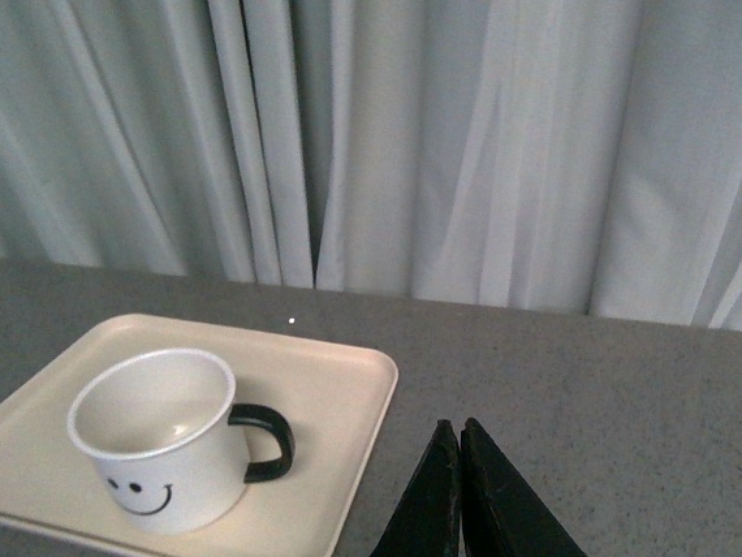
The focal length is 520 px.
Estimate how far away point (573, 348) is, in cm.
50.2
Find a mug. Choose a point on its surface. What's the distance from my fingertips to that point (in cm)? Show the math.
Where the fingertips would meet: pixel (457, 435), depth ≈ 10.0 cm
Mug: pixel (151, 419), depth ≈ 36.7 cm
Ahead = object depth - fingertip depth = 36.7 - 10.0 = 26.7 cm
Right of the fingertips ≈ -19.7 cm
Down from the fingertips ≈ 5.0 cm
Total distance = √(ahead² + right² + down²) = √(26.7² + (-19.7)² + 5.0²) = 33.6 cm
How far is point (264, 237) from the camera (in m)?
0.561
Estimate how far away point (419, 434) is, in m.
0.411
